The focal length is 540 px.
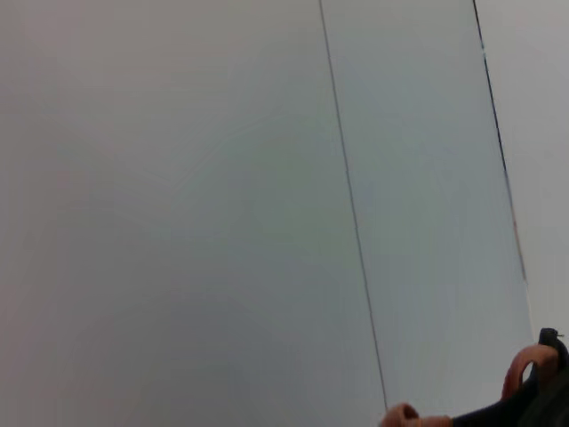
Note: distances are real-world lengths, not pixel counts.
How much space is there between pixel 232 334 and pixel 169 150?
0.19 m

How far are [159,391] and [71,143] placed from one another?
0.23m

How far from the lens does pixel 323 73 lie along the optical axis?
65.7 cm

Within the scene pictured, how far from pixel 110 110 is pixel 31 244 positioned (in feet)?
0.44

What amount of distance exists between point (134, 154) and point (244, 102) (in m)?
0.14

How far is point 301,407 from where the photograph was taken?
59.1 centimetres

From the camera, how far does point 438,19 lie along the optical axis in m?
0.82

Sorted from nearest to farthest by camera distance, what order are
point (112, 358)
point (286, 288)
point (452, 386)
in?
point (112, 358) < point (286, 288) < point (452, 386)

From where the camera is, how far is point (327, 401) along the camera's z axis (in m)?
0.62

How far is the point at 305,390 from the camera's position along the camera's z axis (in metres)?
0.60

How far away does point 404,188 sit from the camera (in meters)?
0.74

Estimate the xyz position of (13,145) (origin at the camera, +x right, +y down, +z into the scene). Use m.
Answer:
(-0.209, -0.056, 0.433)

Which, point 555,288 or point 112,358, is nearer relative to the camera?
point 112,358

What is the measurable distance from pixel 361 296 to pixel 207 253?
229 millimetres

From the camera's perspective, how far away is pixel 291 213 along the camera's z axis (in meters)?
0.61

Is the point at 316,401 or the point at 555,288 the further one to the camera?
the point at 555,288

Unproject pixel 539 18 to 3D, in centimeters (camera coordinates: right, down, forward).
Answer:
(38.9, -29.6, 81.6)

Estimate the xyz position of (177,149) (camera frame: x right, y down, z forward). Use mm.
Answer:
(-98, -65, 523)

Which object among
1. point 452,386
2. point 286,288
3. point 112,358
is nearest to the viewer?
point 112,358

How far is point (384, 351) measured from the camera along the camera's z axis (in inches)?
27.05

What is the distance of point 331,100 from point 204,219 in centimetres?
23.8

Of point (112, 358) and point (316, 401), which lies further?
point (316, 401)

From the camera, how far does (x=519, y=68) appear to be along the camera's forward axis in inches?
33.49
